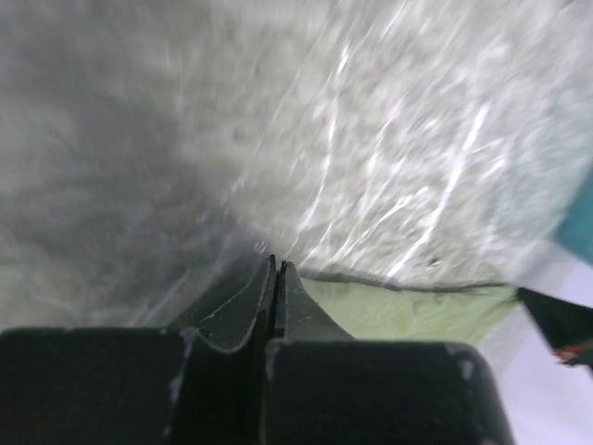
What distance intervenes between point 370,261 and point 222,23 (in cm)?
16.4

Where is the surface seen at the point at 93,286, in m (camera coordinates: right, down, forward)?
(-0.072, 0.022, 0.128)

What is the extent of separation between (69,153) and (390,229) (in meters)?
0.178

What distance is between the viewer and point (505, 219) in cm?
34.6

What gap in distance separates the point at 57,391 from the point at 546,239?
56.8 centimetres

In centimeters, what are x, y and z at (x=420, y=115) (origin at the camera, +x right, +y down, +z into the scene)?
(6.7, -5.8, 19.3)

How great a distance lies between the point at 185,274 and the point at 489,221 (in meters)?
0.282

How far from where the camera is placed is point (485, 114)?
0.764ft

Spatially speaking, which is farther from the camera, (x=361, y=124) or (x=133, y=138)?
(x=361, y=124)

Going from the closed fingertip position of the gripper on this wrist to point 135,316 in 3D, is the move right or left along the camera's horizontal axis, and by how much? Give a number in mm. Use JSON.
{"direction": "left", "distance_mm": 58}

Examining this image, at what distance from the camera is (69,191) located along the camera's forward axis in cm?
10.9

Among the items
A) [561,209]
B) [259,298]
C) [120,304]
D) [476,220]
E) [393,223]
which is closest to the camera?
[259,298]

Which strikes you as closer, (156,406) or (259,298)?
(156,406)

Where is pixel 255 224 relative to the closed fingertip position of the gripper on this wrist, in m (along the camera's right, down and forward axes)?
(-0.012, -0.018, 0.010)

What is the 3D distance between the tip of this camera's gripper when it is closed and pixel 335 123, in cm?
6.8

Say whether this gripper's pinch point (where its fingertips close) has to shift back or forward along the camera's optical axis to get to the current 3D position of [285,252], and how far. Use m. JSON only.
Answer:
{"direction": "forward", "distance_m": 0.031}

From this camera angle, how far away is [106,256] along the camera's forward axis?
4.93 inches

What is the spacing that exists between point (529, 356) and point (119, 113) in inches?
36.24

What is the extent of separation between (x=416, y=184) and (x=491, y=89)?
0.249 feet

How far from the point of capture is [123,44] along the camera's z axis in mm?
100

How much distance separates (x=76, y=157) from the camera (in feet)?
0.347

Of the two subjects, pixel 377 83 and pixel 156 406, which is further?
pixel 377 83

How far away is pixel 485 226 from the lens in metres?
0.322

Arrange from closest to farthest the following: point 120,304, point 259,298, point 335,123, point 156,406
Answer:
point 156,406 < point 259,298 < point 120,304 < point 335,123

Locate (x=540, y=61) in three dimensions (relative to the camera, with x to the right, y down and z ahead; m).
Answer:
(0.167, -0.111, 0.244)

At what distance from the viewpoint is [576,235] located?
0.468 metres

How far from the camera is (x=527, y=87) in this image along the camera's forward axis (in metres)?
0.250
